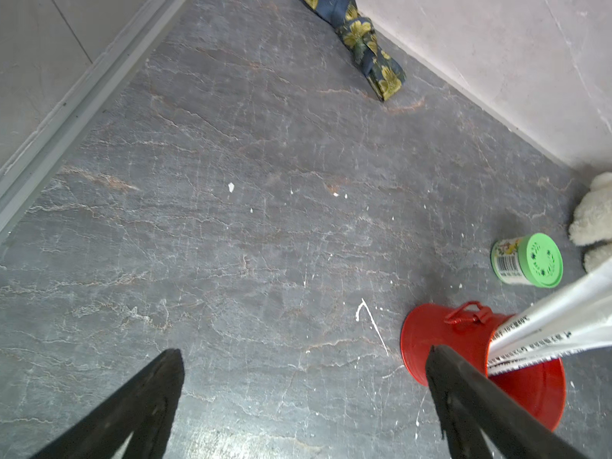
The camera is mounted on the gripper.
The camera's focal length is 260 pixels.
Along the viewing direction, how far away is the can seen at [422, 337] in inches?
approximately 11.5 inches
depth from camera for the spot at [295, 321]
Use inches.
approximately 11.5 inches
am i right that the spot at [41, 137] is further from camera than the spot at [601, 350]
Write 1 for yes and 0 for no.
0
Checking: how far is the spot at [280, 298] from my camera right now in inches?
approximately 11.5 inches
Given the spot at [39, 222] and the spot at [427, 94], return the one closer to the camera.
the spot at [39, 222]
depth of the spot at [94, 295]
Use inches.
approximately 9.6 inches
